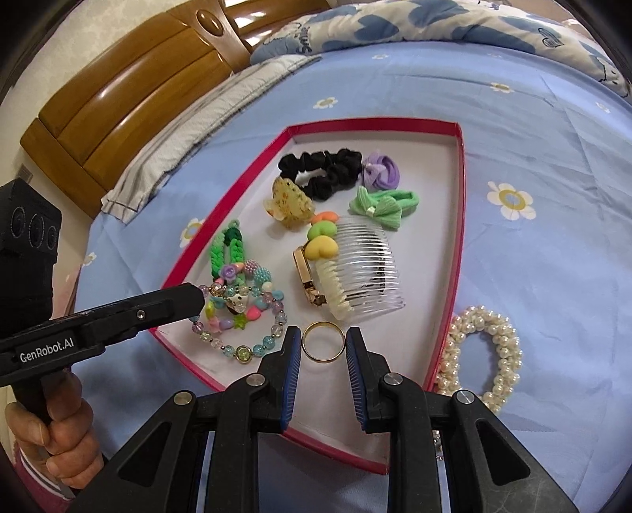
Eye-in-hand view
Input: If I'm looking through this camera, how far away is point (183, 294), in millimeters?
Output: About 122 mm.
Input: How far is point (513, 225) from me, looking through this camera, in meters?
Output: About 0.139 m.
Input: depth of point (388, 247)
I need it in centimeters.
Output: About 15.4 cm.
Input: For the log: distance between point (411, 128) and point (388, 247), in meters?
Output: About 0.158 m.
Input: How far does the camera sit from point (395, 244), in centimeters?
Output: About 16.5 cm.
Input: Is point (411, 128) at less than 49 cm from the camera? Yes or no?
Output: Yes.
